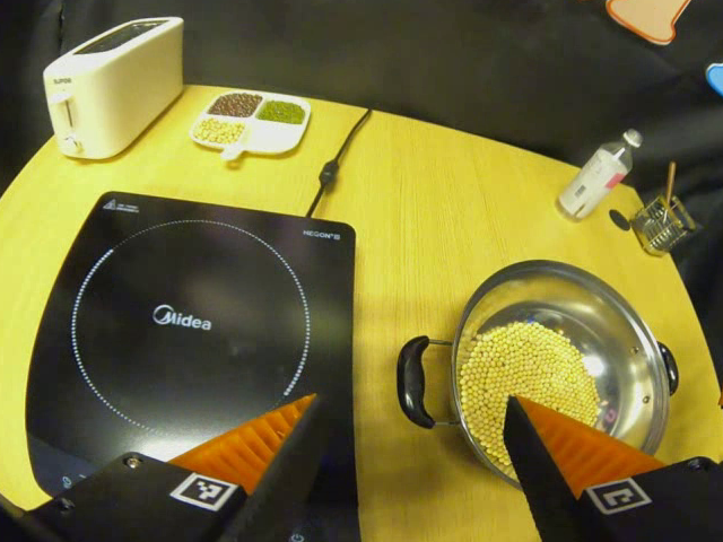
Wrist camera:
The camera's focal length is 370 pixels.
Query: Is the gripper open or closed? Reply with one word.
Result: Open
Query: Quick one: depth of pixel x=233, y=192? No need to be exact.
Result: about 39 centimeters
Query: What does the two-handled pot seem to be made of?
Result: Shiny metal, with black handles
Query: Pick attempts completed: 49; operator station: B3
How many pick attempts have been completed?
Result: 49 pick attempts
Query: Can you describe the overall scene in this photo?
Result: A yellow tabletop holds a black Midea cooktop and a metal pot with yellow beans or similar pieces in it. Behind them are a white toaster, a divided white dish with different coloured contents, a bottle and a small wire basket. Two black and orange gripper fingers reach in from the bottom edge, and the background is dark.
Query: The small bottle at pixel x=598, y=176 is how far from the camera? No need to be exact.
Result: about 41 centimeters
